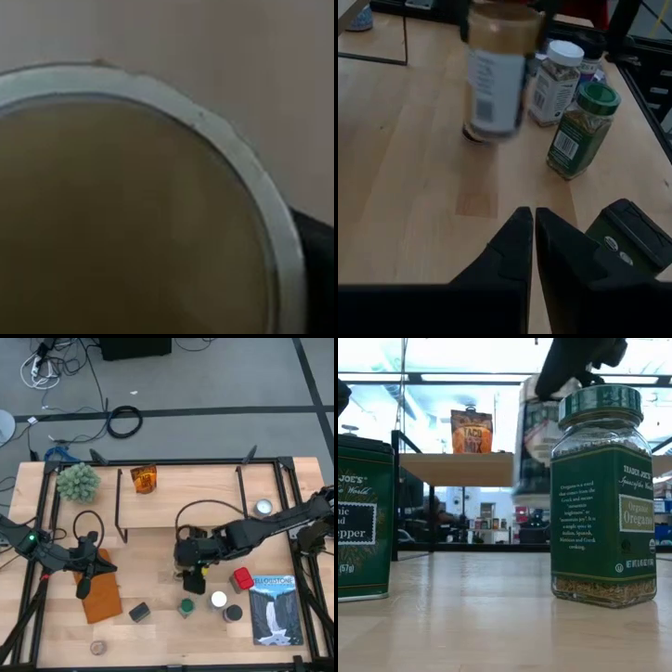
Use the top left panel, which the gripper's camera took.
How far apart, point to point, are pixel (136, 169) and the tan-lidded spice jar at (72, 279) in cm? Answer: about 1.5 centimetres
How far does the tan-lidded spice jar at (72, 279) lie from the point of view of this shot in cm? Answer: about 8.4 centimetres
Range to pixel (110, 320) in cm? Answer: about 8.4 centimetres
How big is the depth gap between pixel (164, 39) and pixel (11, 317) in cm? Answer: about 18.7 centimetres
